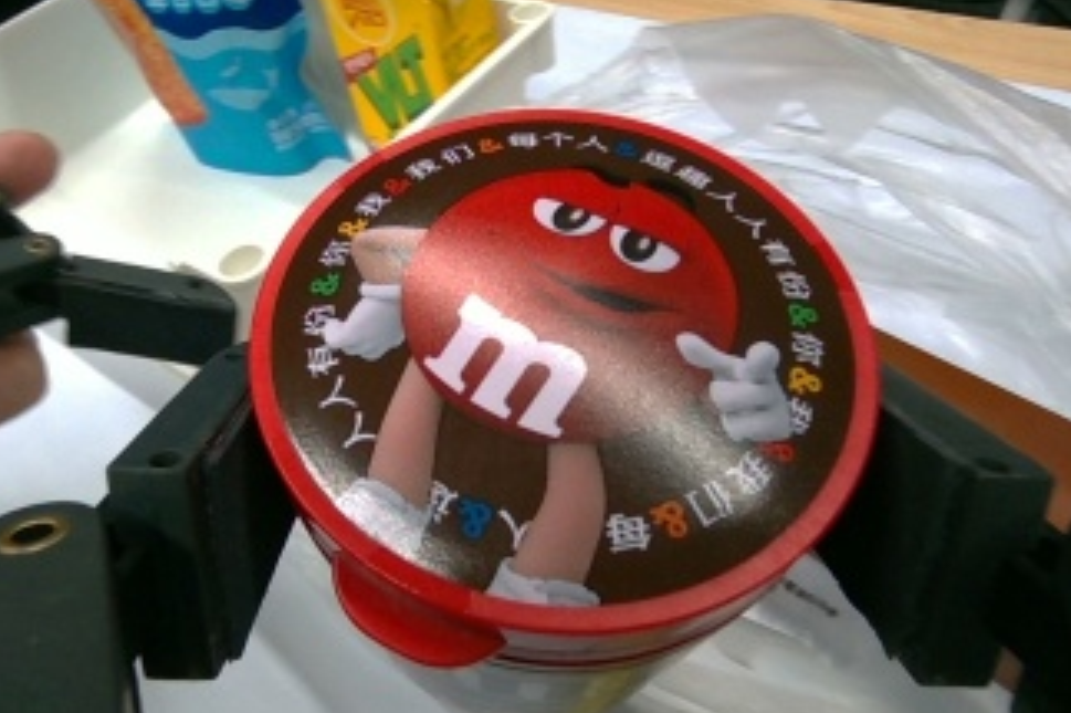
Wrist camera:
Q1. The red round lid — how wide is it in reality?
A1. Looks like 6.6cm.

Q2. Distance of the yellow lemon-tea drink carton at x=412, y=11 relative to the red round lid at x=568, y=363?
A2. approx 25.8cm

Q3. What is the depth value of the yellow lemon-tea drink carton?
A3. Depth: 29.1cm.

Q4. I'd like the distance from the camera to the red round lid.
A4. Roughly 7.7cm.

